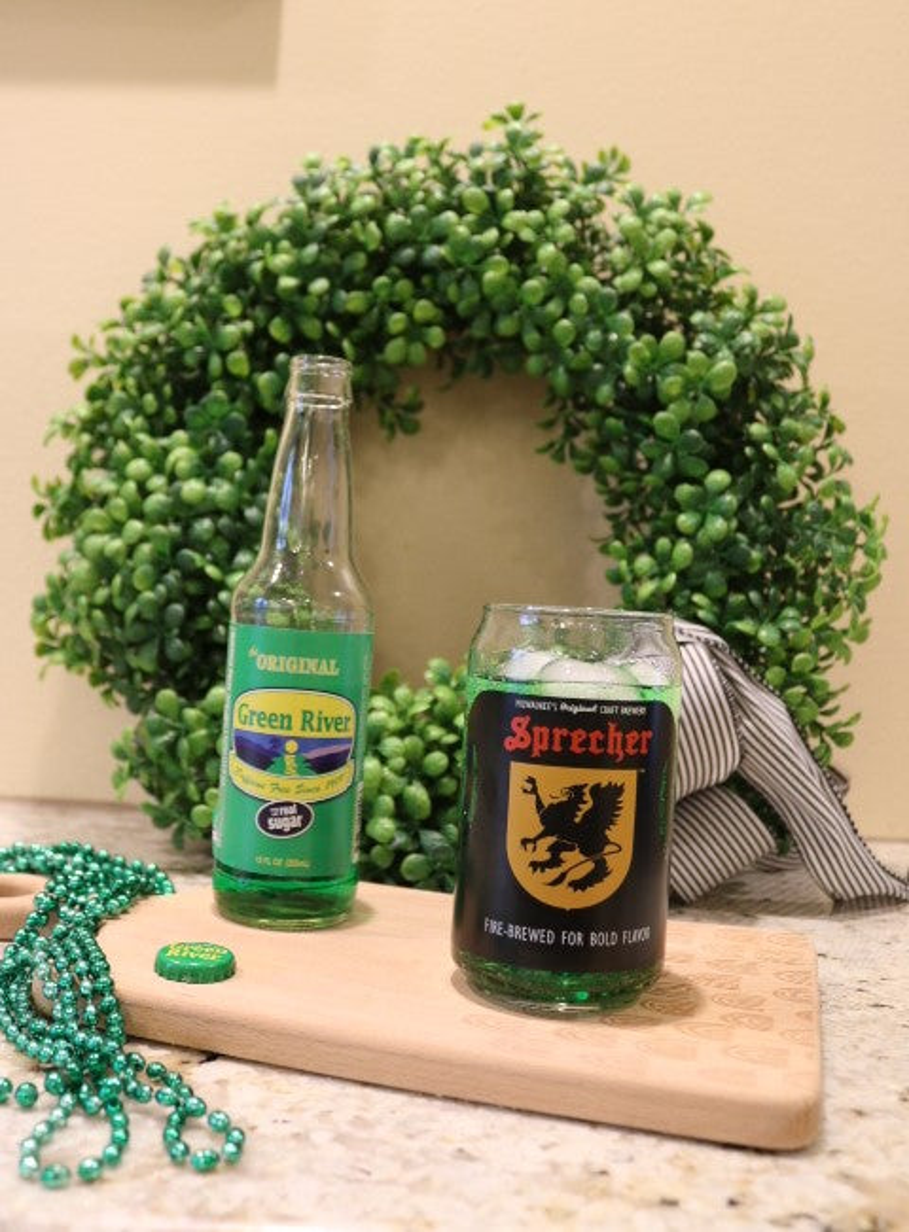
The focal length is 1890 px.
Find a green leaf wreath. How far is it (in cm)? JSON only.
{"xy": [483, 311], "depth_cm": 92.0}
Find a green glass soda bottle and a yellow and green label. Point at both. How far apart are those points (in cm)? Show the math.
Green glass soda bottle: pixel (294, 680), depth ≈ 74.0 cm
Yellow and green label: pixel (292, 752), depth ≈ 73.8 cm
Difference in the image plane ≈ 2.8 cm
Depth difference = 74.0 − 73.8 = 0.2 cm
Straight-line distance = √(difference in the image plane² + depth difference²) = √(2.8² + 0.2²) = 2.8 cm
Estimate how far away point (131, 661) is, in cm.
88.8
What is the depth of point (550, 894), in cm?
64.5
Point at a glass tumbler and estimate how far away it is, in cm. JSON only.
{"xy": [567, 805], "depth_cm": 64.7}
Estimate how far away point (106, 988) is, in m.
0.654
